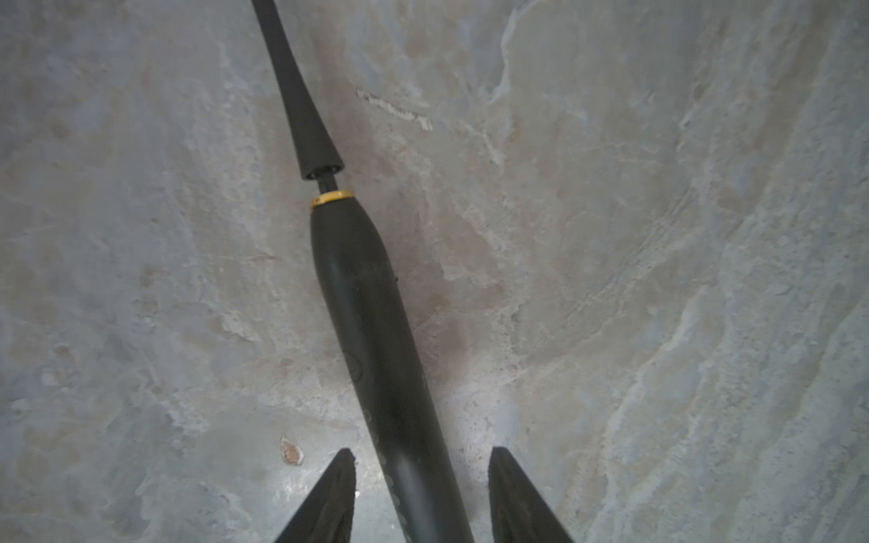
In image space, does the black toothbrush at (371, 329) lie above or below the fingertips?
above
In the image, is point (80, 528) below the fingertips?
yes
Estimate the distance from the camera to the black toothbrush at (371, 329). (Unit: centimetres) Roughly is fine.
9
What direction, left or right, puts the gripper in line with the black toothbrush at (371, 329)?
left
